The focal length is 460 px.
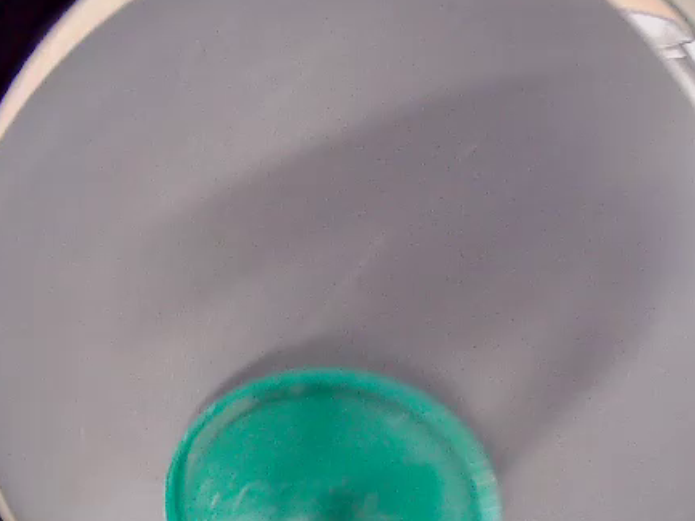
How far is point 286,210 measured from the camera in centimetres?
10.9

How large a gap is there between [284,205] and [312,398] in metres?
0.046

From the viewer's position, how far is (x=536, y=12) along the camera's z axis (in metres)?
0.130

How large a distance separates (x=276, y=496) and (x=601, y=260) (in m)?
0.108

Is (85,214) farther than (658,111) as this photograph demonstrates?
No

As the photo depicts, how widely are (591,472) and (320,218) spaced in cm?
10.4

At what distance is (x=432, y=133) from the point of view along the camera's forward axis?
11.5cm

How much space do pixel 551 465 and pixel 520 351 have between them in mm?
35

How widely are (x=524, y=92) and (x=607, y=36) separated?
77mm

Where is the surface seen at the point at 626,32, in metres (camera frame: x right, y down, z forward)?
(0.126, -0.121, 0.137)

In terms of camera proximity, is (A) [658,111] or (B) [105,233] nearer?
(B) [105,233]

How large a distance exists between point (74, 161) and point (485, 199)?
13.0 cm

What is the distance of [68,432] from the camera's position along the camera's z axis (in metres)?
0.093

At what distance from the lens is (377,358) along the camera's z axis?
0.343 ft

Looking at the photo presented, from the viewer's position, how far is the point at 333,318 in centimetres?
10.5

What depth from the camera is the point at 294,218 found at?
0.109m

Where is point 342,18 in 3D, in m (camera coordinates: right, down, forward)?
(-0.005, -0.080, 0.121)

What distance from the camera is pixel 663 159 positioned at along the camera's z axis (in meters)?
0.123

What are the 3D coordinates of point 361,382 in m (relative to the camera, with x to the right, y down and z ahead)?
(0.003, 0.027, 0.099)

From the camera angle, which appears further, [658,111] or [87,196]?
[658,111]

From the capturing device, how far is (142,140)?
110mm
